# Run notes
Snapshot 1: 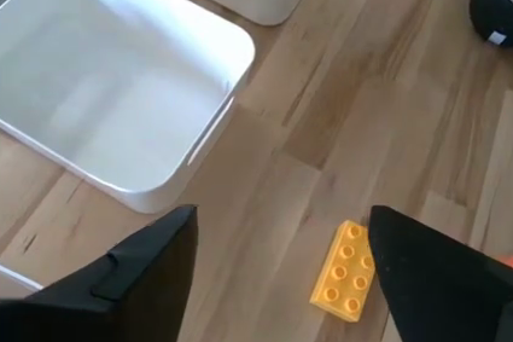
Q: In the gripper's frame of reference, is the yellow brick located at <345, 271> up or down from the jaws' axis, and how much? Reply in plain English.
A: In the eye-in-hand camera, the up/down gap between the gripper's aim and the yellow brick located at <345, 271> is 110 mm down.
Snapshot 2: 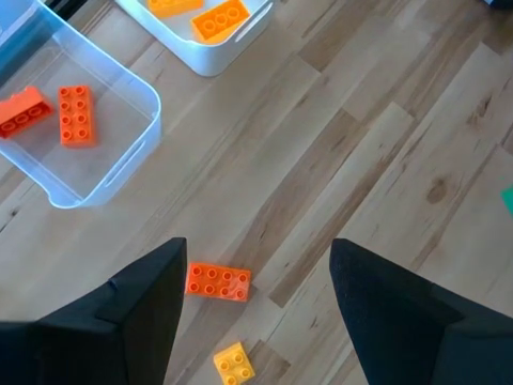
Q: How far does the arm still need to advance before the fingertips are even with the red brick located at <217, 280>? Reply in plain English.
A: Looking down the gripper's axis, the fingertips are behind the red brick located at <217, 280> by 206 mm.
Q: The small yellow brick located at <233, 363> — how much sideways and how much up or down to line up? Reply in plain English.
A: The end effector points straight at the small yellow brick located at <233, 363> after shifting 11 mm left and 224 mm down.
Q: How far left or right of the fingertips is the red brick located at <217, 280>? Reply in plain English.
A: The left/right displacement of the red brick located at <217, 280> relative to the tool tip is 27 mm left.
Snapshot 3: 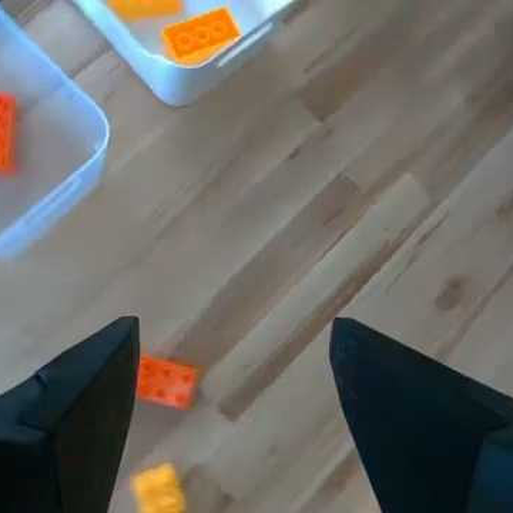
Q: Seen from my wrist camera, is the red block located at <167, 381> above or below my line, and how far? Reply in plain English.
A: To bring the jaws onto the red block located at <167, 381> vertically in the wrist view, the gripper should travel 152 mm down.
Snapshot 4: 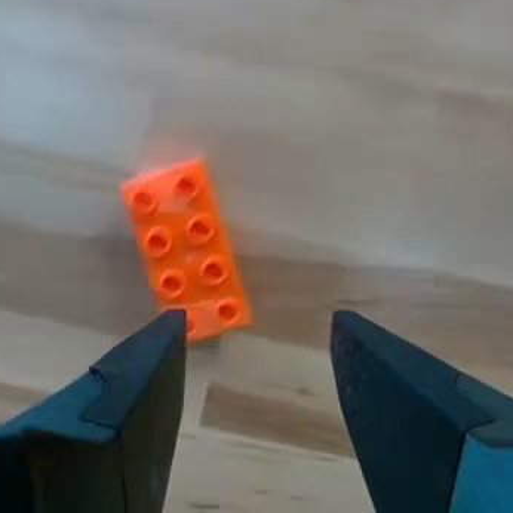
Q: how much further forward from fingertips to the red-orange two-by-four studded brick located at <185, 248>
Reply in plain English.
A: Counting only the direction the gripper points, the red-orange two-by-four studded brick located at <185, 248> is ahead of the jaw tips by 66 mm.
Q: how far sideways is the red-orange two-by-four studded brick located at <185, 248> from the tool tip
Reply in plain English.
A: For the fingers to line up with the red-orange two-by-four studded brick located at <185, 248>, the hand should shift 24 mm left.
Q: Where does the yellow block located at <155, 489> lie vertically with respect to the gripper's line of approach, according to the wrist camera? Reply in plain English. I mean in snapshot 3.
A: In the tool frame, the up-or-down offset from the tool line to the yellow block located at <155, 489> is 228 mm down.
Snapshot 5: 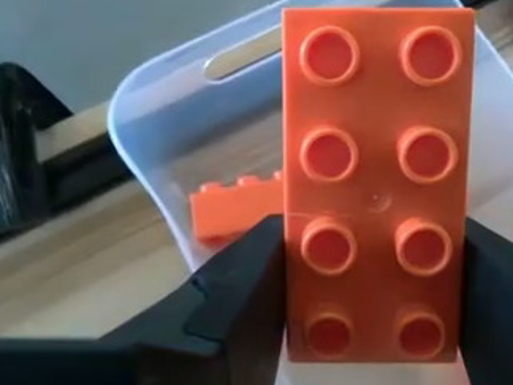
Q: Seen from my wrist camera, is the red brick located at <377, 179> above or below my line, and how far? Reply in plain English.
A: From the hand camera's perspective, the red brick located at <377, 179> is offset from the gripper centerline by 21 mm up.
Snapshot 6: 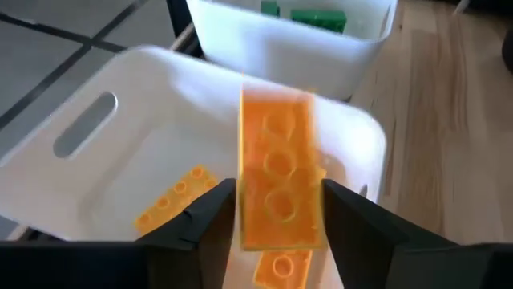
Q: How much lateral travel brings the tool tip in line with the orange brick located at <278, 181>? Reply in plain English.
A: The side offset from the fingertips to the orange brick located at <278, 181> works out to 2 mm left.
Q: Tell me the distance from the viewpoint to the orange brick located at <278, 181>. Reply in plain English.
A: Relative to the camera, the orange brick located at <278, 181> sits at a depth of 103 mm.
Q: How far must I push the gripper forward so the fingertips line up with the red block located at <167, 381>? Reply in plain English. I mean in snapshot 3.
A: Looking down the gripper's axis, the fingertips are behind the red block located at <167, 381> by 205 mm.
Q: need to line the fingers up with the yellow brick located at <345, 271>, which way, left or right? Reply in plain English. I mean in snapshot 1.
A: Measured against the claw, the yellow brick located at <345, 271> lies right.
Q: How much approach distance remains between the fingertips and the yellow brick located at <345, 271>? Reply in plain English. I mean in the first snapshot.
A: Ignoring sideways offset, the yellow brick located at <345, 271> is ahead of the fingertips along the gripper's pointing direction by 129 mm.
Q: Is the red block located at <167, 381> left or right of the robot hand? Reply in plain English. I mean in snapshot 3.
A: To reach the red block located at <167, 381>, the hand has to go left.
